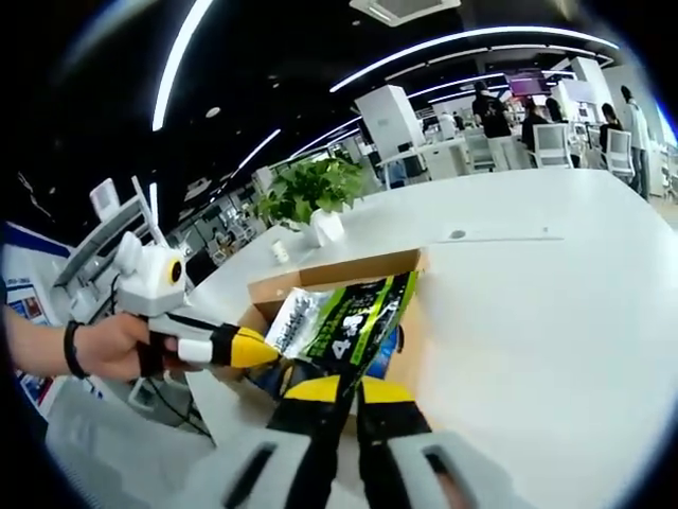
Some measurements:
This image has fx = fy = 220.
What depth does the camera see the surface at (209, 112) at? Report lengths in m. 2.275 m
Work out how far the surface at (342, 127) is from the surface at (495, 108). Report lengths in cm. 455.0 cm
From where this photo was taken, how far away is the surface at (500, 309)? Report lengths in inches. 9.9 in
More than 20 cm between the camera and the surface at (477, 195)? yes
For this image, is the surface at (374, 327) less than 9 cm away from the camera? no
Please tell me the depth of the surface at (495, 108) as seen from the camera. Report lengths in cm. 159.1 cm
